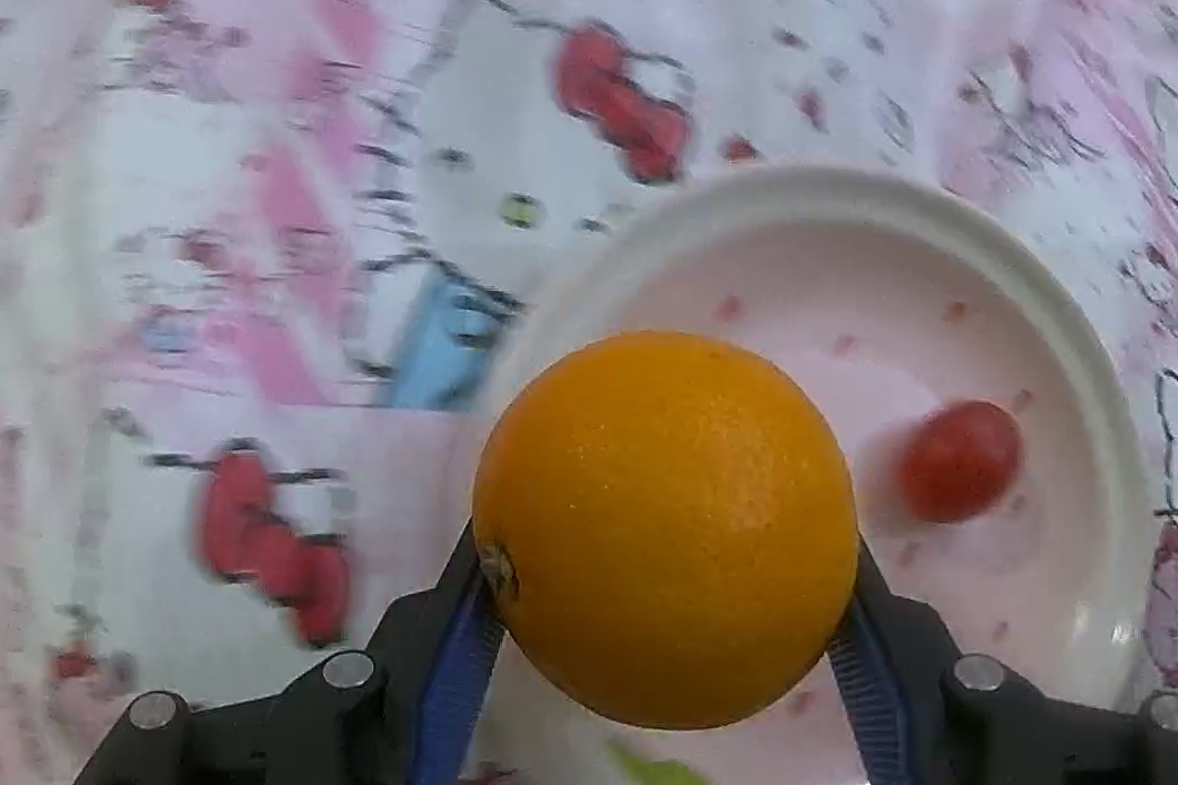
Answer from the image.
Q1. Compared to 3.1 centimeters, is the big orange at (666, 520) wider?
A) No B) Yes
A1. B) Yes

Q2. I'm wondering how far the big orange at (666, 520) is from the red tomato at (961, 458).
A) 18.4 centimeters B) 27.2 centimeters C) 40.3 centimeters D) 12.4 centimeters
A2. D) 12.4 centimeters

